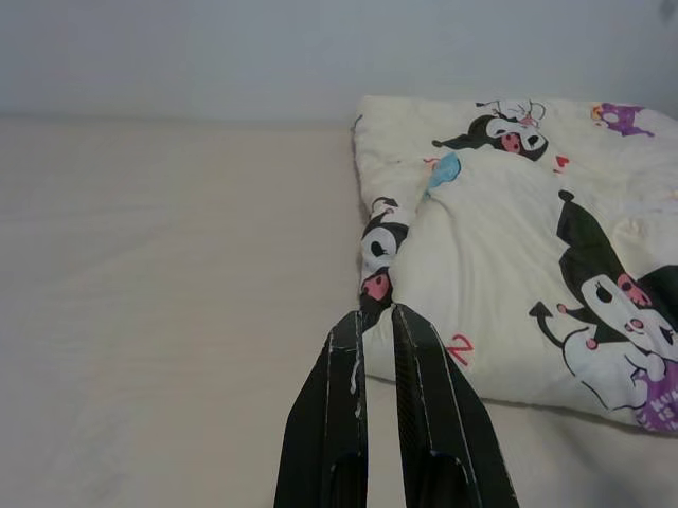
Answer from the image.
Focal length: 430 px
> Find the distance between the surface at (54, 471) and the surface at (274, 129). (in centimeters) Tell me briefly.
Roughly 68.3 centimetres in a straight line.
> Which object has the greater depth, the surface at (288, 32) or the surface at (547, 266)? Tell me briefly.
The surface at (288, 32) is the more distant one.
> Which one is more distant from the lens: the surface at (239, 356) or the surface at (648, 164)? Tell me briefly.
The farther one is the surface at (648, 164).
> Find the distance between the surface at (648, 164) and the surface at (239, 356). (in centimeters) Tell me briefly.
Best guess: 73.3 centimetres.
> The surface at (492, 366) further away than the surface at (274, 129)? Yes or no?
no
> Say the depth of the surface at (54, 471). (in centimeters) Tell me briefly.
It's about 37.2 centimetres away.
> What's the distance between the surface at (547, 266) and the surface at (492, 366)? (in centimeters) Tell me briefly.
I get 12.5 centimetres.
